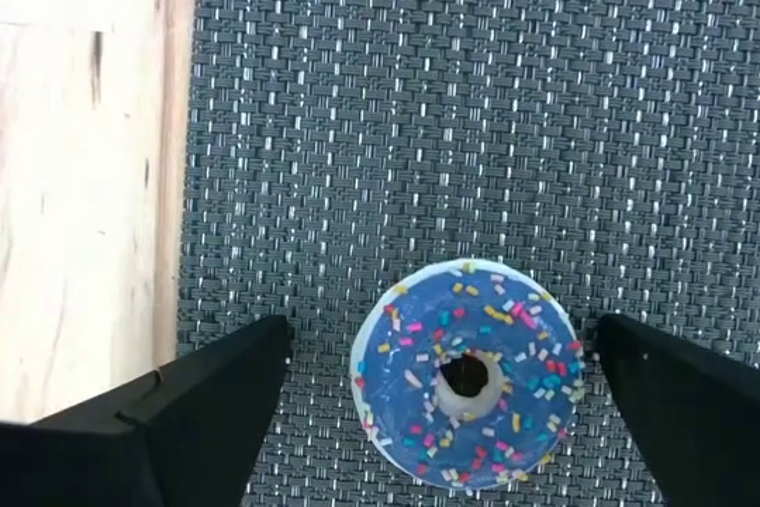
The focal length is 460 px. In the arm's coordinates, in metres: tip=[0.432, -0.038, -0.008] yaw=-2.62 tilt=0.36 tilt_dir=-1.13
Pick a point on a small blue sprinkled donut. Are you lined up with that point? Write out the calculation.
Small blue sprinkled donut: at (466, 365)
Going straight down, the gripper lands at: (447, 338)
Gap right in the image: about 0.002 m
Gap up in the image: about -0.003 m
Image right, in the arm's axes = (cos(yaw), sin(yaw)) = (cos(-2.62), sin(-2.62)) = (-0.867, -0.498)
Image up, in the arm's axes = (-sin(yaw), cos(yaw)) = (0.498, -0.867)
Move = gap right * image right + gap up * image up = 0.002 * (-0.867, -0.498) + (-0.003) * (0.498, -0.867) = (-0.003, 0.002) m
Goal = tip + move = (0.432, -0.038) + (-0.003, 0.002) = (0.429, -0.036) m
Distance to move = sqrt((-0.003)^2 + 0.002^2) = 0.004 m
Lined up (within 0.02 m)? 0.004 < 0.02, so yes
